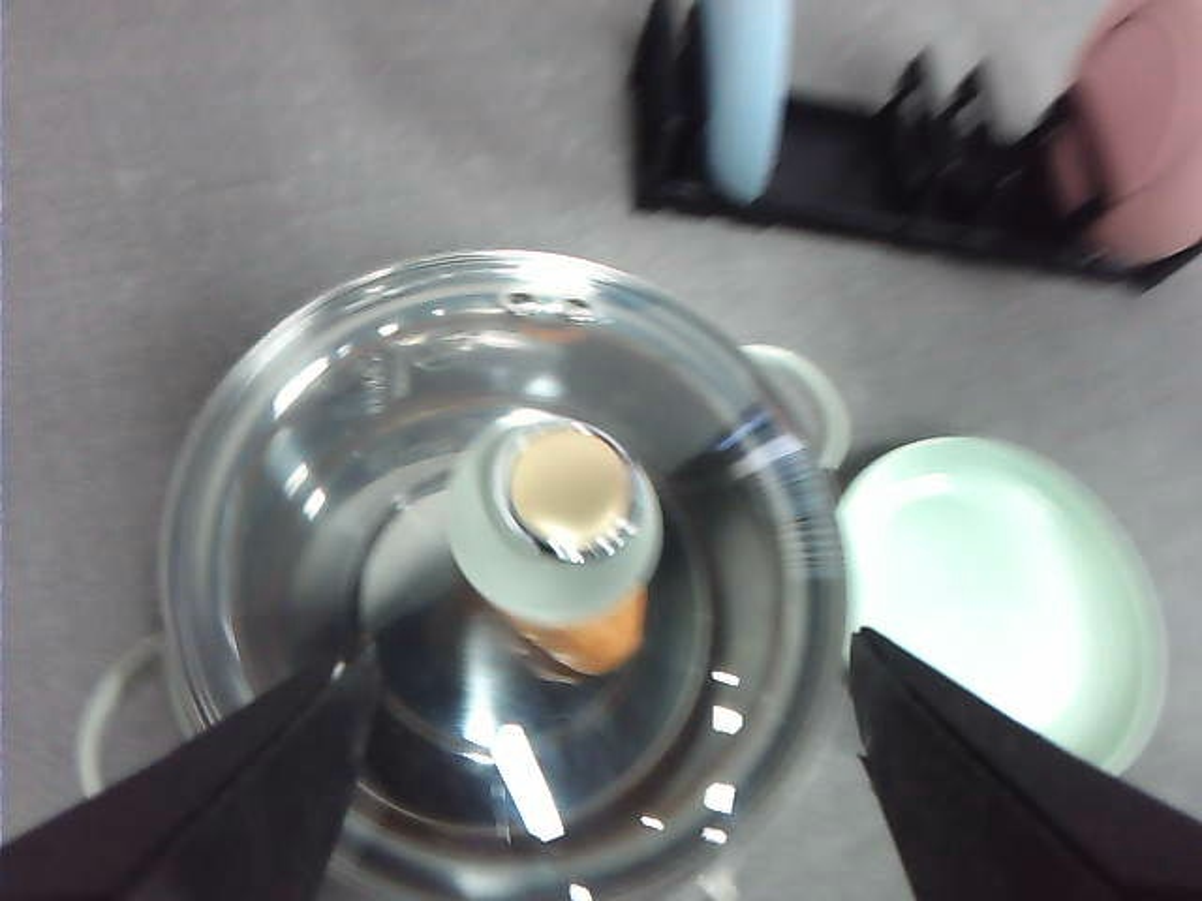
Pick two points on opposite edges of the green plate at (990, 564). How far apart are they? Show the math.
True size ≈ 22.3 cm
Opposite edges: (849, 489), (1164, 665)
Apparent size = √((1164 − 849)² + (665 − 489)²) = 361 px
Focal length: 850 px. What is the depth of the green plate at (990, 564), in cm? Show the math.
Depth = focal length × true size / apparent size = 850 × 22.3 / 361 = 52.5 cm
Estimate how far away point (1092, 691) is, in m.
0.502
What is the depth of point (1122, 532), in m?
0.558
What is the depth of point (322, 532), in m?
0.366
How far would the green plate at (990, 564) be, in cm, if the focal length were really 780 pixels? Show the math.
Depth = focal length × true size / apparent size = 780 × 22.3 / 361 = 48.2 cm
